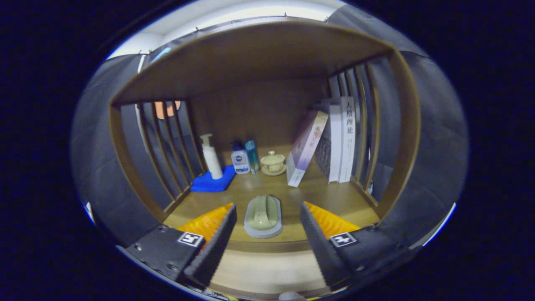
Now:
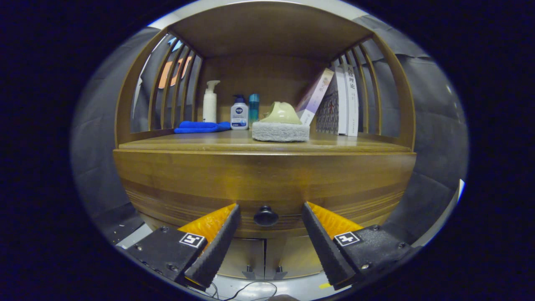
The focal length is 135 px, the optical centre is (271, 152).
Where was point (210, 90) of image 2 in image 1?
[206, 145]
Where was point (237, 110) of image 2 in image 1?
[237, 158]
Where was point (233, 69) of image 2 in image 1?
[220, 110]
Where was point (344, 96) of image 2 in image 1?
[339, 145]
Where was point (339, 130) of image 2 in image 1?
[330, 180]
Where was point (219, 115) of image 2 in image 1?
[222, 161]
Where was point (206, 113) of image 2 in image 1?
[211, 168]
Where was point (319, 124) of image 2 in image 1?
[318, 159]
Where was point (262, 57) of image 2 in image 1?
[247, 89]
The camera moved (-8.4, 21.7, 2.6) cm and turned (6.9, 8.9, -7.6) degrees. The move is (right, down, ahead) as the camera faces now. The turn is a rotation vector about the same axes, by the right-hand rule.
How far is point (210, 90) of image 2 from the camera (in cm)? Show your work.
Same point in image 1: (206, 145)
Lens distortion: too large to triangulate
Depth ≈ 36.2 cm
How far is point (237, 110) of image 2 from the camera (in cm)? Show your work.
Same point in image 1: (237, 158)
Lens distortion: too large to triangulate
Depth ≈ 42.0 cm
